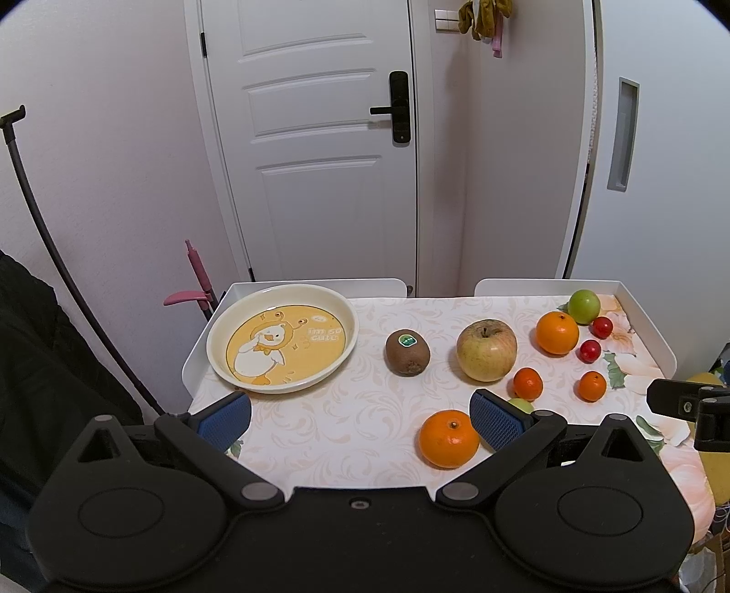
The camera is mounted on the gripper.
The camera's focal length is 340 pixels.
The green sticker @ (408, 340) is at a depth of 39.6 cm.
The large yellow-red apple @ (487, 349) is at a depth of 34.9 cm.
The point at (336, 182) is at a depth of 126.6 cm.
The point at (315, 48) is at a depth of 93.1 cm.
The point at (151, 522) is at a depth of 4.4 cm.
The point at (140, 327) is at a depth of 85.9 cm.
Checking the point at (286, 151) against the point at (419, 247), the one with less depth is the point at (286, 151).
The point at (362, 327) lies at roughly 47.6 cm from the camera.
